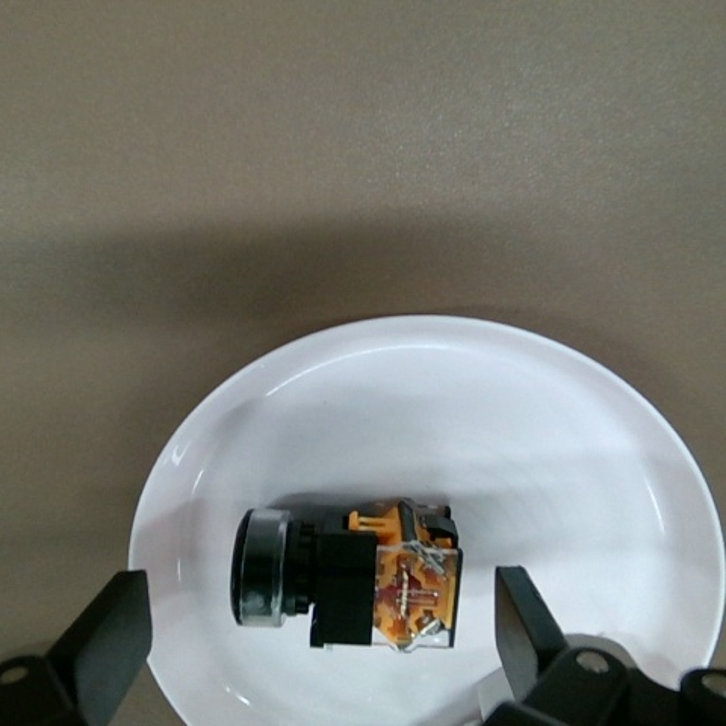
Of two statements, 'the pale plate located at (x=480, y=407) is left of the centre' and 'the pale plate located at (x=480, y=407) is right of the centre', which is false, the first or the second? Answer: the first
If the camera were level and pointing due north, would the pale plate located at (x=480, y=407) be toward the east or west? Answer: east
